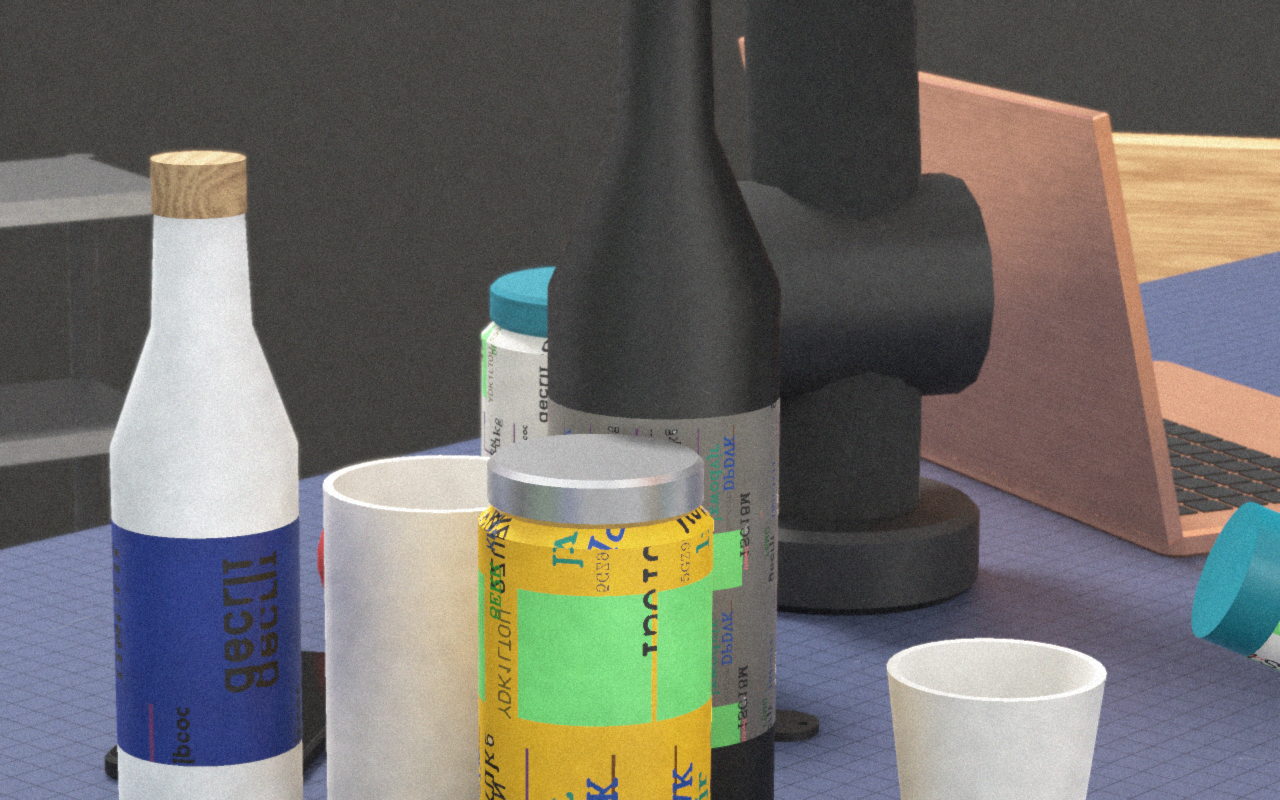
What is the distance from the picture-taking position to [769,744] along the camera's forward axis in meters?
1.184

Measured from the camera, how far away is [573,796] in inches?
42.81

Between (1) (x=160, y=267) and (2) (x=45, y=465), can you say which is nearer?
(1) (x=160, y=267)

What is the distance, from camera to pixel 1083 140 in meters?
1.502

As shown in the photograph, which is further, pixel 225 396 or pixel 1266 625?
pixel 225 396

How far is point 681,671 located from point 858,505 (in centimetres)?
39.6

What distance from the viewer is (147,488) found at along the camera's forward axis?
1.125 metres

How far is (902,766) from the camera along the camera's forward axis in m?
1.102

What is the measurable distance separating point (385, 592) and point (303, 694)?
155mm

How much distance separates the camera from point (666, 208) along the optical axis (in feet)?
3.718

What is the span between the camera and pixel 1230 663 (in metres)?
1.400

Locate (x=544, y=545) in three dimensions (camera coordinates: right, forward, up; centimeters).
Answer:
(-2.9, 107.4, -4.4)

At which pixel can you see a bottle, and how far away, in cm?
(205, 518), 112.3 cm

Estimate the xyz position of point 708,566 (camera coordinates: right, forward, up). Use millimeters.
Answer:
(21, 1098, -51)

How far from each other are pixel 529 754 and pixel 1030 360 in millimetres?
571

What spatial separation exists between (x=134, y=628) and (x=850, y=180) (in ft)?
1.417

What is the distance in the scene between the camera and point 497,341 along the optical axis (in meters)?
1.337

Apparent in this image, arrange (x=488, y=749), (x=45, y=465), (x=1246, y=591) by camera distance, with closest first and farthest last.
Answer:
(x=1246, y=591) < (x=488, y=749) < (x=45, y=465)
